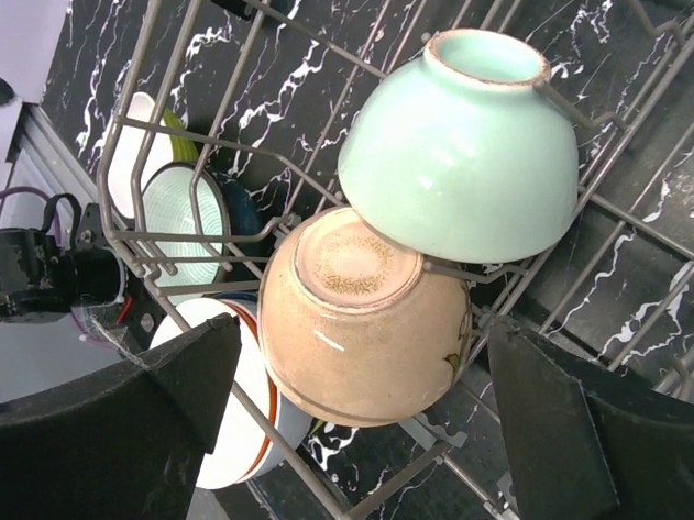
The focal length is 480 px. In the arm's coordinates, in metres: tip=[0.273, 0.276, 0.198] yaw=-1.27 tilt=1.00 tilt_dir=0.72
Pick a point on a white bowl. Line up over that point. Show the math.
White bowl: at (238, 462)
Going straight down, the gripper lands at: (467, 306)
Offset right in the picture ≈ -0.139 m
Offset up in the picture ≈ -0.095 m
Picture right, in the arm's axes = (cos(yaw), sin(yaw)) = (cos(-1.27), sin(-1.27)) = (0.296, -0.955)
Picture up, in the arm's axes = (-sin(yaw), cos(yaw)) = (0.955, 0.296)
Move = offset right · picture right + offset up · picture up = -0.139 · (0.296, -0.955) + (-0.095) · (0.955, 0.296) = (-0.132, 0.105) m
New position = tip + move = (0.273, 0.276) + (-0.132, 0.105) = (0.141, 0.381) m
Length of the move = √((-0.132)² + 0.105²) = 0.169 m
Lined up before moving (within 0.02 m)? 0.169 ≥ 0.02, so no
